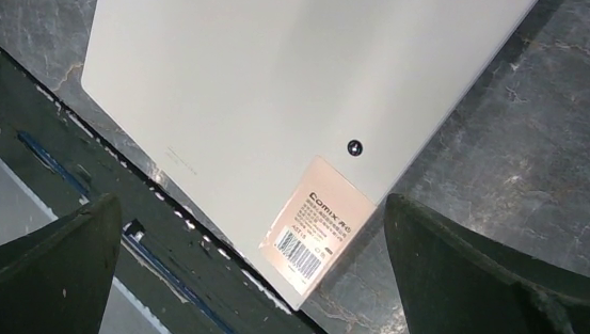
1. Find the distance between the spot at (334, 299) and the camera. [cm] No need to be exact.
roughly 29 cm
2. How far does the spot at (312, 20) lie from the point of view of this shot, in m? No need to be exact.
roughly 0.22 m
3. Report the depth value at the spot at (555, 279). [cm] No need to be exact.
roughly 8 cm
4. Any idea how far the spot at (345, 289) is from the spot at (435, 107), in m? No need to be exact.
roughly 0.13 m
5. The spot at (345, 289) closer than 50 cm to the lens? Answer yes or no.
yes
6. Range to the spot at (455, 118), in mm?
roughly 218 mm
